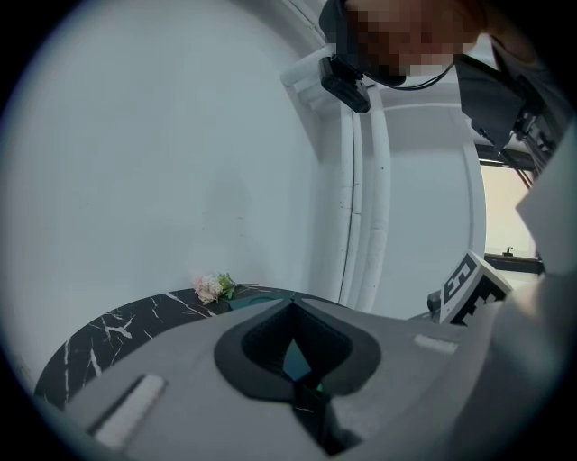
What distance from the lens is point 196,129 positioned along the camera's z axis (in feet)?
1.178

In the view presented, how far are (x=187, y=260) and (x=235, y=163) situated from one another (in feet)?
1.382

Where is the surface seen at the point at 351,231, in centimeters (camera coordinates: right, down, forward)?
(31.4, 0.4, 65.4)

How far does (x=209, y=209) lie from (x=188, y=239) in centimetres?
13.0

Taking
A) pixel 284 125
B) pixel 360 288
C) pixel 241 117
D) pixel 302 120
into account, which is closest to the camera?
pixel 241 117

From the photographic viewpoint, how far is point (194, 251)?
1.389 feet

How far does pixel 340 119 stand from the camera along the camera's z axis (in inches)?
34.73

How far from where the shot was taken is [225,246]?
1.699 feet

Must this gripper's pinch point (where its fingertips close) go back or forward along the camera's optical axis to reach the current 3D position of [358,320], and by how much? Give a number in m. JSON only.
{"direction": "back", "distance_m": 0.044}

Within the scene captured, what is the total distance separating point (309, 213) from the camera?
0.955 metres

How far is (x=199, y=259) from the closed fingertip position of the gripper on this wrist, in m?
0.474

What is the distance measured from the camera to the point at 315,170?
966 mm

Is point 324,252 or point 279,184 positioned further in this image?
point 324,252

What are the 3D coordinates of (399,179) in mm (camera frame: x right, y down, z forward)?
(660, -309, 650)

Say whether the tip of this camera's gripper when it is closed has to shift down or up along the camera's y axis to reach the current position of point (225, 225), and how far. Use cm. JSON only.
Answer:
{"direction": "up", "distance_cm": 7.6}

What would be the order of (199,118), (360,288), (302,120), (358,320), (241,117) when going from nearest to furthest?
(358,320) < (199,118) < (241,117) < (360,288) < (302,120)

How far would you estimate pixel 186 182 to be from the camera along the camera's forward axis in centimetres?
37.7

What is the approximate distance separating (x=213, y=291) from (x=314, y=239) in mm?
782

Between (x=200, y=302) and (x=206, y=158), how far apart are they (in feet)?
1.648

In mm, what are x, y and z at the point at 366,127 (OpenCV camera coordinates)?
(461, -622, 628)

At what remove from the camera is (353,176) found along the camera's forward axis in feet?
2.124

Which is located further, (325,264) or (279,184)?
(325,264)

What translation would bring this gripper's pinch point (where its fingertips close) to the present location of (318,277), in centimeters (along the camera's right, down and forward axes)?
(21.2, 29.8, 86.5)

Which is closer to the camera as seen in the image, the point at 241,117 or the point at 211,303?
the point at 211,303

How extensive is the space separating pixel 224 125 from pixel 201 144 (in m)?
0.133

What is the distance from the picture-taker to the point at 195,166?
1.279 ft

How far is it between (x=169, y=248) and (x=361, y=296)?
2.683 feet
